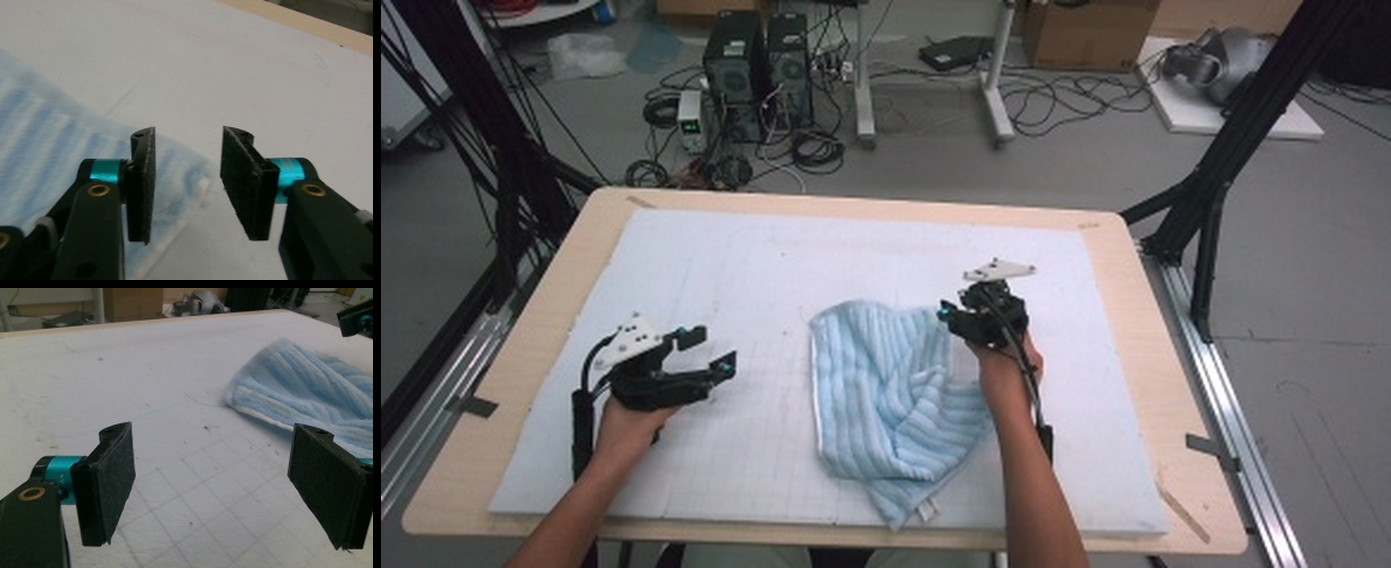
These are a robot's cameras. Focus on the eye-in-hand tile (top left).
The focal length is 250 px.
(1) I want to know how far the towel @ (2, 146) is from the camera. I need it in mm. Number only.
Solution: 158
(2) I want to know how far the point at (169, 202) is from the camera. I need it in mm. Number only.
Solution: 152
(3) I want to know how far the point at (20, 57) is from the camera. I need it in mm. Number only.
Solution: 205
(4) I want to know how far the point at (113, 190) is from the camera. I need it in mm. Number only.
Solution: 67
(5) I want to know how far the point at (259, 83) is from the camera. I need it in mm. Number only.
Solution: 218
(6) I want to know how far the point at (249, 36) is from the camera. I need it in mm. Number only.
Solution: 253
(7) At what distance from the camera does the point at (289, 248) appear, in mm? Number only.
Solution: 74
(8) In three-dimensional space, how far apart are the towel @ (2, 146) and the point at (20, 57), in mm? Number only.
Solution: 91
